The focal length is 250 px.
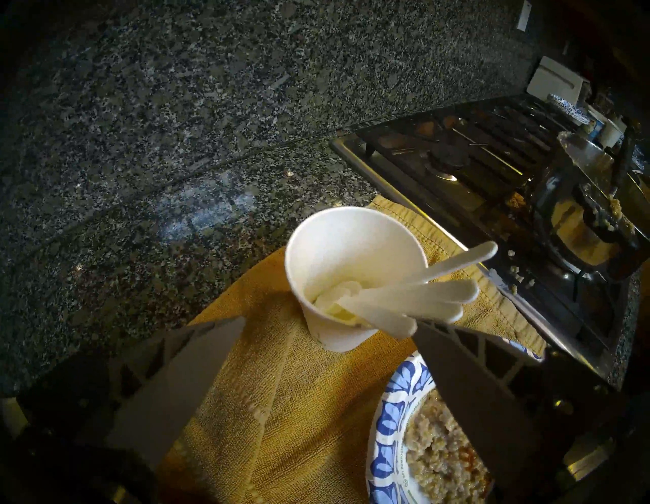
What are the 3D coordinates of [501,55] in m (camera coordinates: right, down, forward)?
(0.528, -0.590, 0.586)

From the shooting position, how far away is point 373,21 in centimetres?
33.9

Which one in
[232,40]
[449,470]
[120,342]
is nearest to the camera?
[449,470]

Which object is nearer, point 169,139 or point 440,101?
point 169,139

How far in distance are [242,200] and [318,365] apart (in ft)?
0.778

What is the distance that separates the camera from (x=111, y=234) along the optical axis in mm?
284

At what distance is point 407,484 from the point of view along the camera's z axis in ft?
0.499

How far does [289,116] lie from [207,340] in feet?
1.292

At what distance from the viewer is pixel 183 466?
15.0 centimetres

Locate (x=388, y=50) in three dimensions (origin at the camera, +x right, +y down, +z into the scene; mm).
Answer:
(114, -362, 395)

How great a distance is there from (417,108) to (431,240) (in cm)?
43.0

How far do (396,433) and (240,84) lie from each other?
415 mm

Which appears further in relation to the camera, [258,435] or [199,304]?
[199,304]

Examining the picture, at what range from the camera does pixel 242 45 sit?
271mm

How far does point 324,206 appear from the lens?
33.5 cm

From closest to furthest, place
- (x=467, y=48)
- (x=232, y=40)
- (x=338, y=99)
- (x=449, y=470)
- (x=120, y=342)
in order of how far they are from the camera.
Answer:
(x=449, y=470) < (x=120, y=342) < (x=232, y=40) < (x=338, y=99) < (x=467, y=48)

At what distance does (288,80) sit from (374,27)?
175mm

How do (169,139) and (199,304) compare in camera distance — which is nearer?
(199,304)

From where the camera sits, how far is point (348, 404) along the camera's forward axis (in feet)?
0.626

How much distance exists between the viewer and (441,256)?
0.281 meters

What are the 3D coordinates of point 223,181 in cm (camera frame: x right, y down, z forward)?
(-14.9, -10.3, 35.4)

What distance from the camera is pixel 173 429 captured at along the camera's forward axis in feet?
0.207

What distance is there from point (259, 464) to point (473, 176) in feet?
1.451
